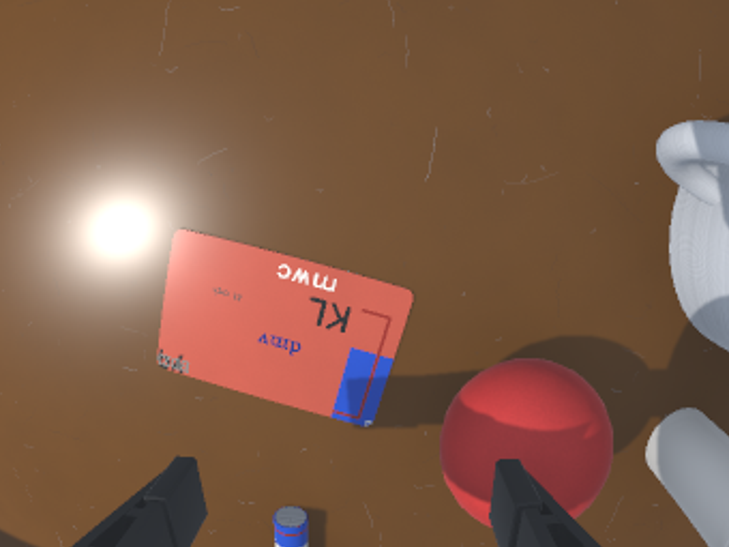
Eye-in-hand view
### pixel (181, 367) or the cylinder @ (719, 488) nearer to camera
the cylinder @ (719, 488)

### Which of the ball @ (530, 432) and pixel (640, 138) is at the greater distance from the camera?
pixel (640, 138)

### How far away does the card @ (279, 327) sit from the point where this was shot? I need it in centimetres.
15.8cm

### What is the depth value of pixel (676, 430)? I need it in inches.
5.8in

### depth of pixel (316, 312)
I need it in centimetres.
15.6cm

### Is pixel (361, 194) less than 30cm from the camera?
yes

